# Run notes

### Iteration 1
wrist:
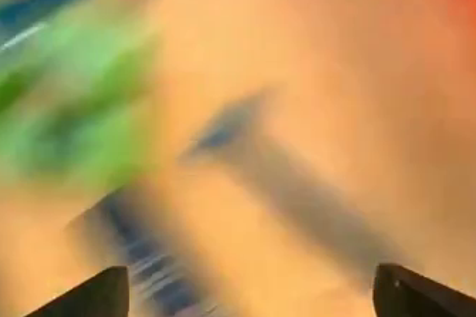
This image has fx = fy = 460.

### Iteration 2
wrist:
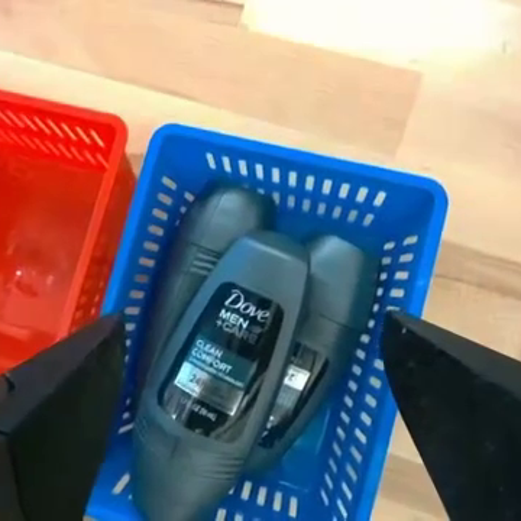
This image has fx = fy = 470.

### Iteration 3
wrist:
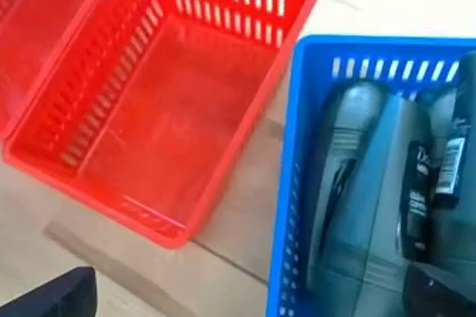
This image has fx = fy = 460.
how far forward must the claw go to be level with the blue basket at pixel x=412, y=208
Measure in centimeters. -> Something like 8.3 cm.
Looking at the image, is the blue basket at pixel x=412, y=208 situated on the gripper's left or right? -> My answer: right.
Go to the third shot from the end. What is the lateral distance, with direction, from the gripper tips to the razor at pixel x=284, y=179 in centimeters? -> Just about 2.2 cm right.
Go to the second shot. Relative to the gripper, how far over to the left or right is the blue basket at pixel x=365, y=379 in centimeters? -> Estimate: 4.6 cm right.
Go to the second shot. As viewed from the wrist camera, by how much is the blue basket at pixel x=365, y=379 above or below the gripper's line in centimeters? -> I'd say 5.2 cm down.
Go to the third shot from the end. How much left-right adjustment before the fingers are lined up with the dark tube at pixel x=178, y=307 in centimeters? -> 3.1 cm left, approximately.
